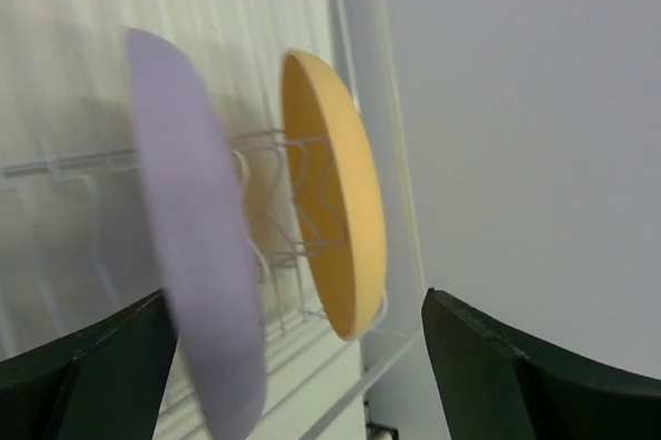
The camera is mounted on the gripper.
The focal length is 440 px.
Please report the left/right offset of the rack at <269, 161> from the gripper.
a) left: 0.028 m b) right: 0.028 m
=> a) left: 0.028 m
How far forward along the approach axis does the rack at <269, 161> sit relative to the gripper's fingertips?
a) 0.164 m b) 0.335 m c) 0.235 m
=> c) 0.235 m
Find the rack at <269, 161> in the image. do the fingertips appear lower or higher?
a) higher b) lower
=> b) lower
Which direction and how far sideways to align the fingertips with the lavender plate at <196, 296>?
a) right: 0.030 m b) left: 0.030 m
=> b) left: 0.030 m
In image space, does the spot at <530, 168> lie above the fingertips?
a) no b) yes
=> b) yes
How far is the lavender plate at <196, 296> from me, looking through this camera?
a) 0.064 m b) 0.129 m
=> b) 0.129 m
